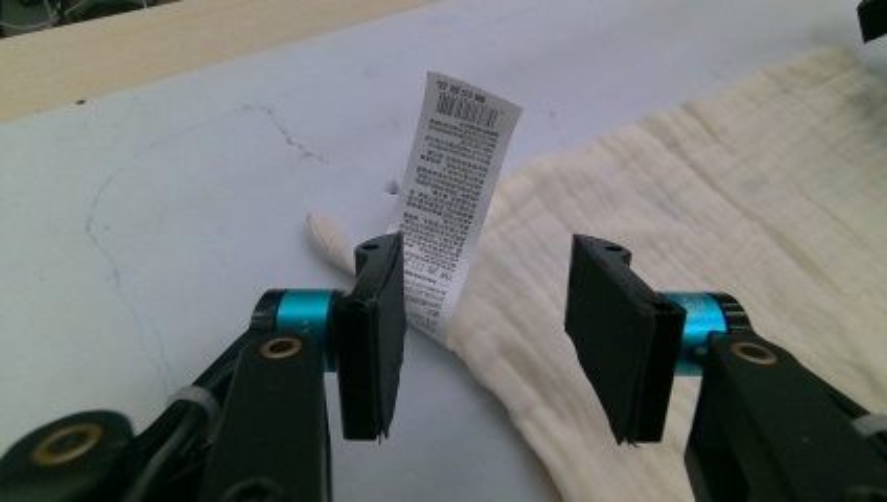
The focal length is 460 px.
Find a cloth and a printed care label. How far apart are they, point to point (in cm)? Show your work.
Cloth: at (735, 187), depth ≈ 19.8 cm
Printed care label: at (469, 120), depth ≈ 13.8 cm
Gap across the image ≈ 12.1 cm
Depth gap = 19.8 - 13.8 = 6.0 cm
Distance = √(gap across the image² + depth gap²) = √(12.1² + 6.0²) = 13.5 cm
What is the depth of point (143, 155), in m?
0.16
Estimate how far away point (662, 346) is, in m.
0.07
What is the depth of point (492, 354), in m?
0.14
